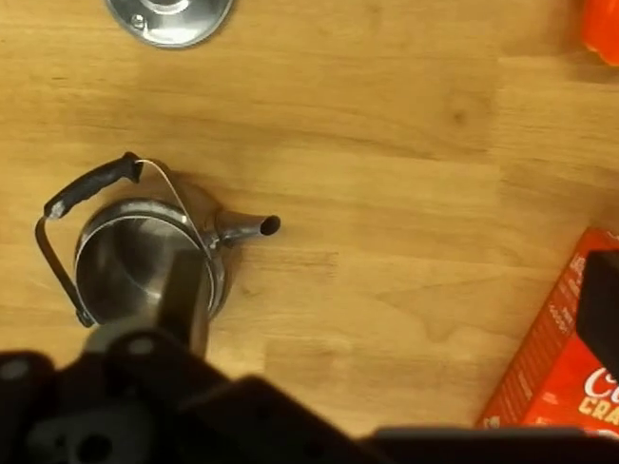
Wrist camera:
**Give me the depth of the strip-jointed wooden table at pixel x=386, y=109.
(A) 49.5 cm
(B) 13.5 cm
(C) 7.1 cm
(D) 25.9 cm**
A

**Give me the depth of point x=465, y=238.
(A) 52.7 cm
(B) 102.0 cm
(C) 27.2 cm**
A

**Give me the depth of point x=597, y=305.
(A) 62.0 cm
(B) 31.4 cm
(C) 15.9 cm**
C

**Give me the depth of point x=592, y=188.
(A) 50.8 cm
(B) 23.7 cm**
A

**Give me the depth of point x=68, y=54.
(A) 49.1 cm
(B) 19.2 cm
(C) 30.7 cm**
A

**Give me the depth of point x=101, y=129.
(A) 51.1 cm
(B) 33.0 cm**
A

